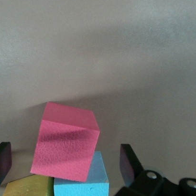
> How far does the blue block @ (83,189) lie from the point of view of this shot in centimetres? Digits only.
19.7
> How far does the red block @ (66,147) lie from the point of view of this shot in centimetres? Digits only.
18.7
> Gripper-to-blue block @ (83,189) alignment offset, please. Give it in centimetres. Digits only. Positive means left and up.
(-1.7, -5.4)
